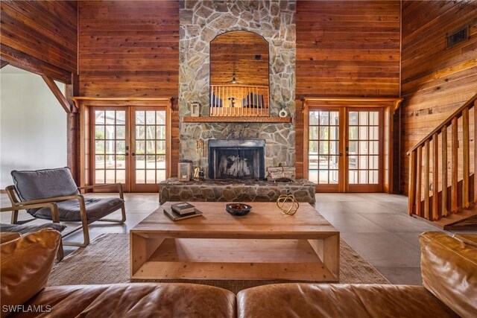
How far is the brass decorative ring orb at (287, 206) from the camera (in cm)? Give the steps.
Opposite edges: (276, 204), (299, 204)
Physical size ≈ 23.2 cm
Size in the image = 299 − 276 = 23 px
Focal length ≈ 230 px
Depth = focal length × physical size / size in the image = 230 × 23.2 / 23 = 232.0 cm
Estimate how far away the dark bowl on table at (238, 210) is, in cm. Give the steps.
Opposite edges: (225, 208), (251, 209)
Physical size ≈ 24.3 cm
Size in the image = √((251 − 225)² + (209 − 208)²) = 26 px
Depth = focal length × physical size / size in the image = 230 × 24.3 / 26 = 215.0 cm
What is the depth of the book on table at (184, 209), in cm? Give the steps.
Opposite edges: (172, 210), (194, 206)
Physical size ≈ 21.0 cm
Size in the image = √((194 − 172)² + (210 − 206)²) = 22 px
Depth = focal length × physical size / size in the image = 230 × 21.0 / 22 = 219.5 cm
